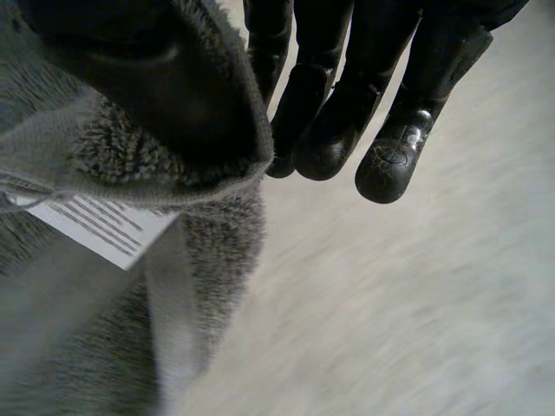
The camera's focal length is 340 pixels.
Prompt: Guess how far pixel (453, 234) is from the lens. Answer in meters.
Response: 0.62

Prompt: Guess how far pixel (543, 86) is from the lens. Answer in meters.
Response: 0.73

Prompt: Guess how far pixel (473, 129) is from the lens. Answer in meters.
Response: 0.69

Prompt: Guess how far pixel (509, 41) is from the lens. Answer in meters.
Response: 0.76

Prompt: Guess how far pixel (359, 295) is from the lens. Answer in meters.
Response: 0.57

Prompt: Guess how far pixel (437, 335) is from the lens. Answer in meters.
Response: 0.56

